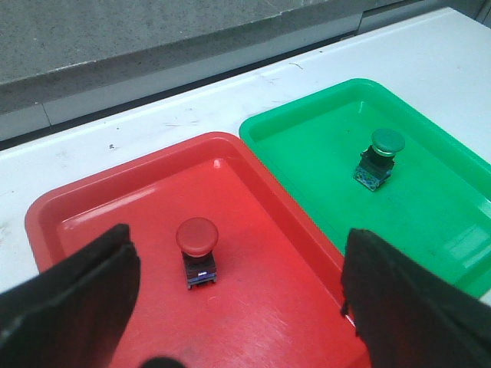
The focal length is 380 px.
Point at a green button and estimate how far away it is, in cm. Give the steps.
Position in the image: (387, 142)
Endpoints: (372, 142), (404, 142)
Apparent span = 404 - 372 = 32 px
Physical span: about 3.7 cm
Distance = focal length * physical span / apparent span = 380 * 3.7 / 32 = 43.9 cm
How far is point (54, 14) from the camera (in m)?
0.54
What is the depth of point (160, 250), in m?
0.40
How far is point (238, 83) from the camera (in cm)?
62.3
